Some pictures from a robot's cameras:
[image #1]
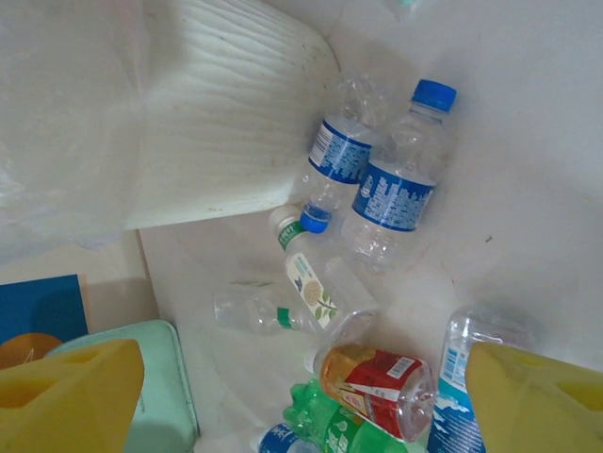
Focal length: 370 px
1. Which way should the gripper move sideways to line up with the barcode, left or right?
right
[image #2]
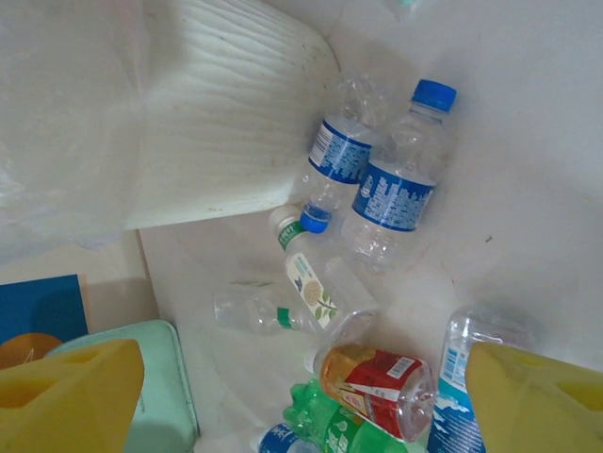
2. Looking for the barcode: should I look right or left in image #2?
right
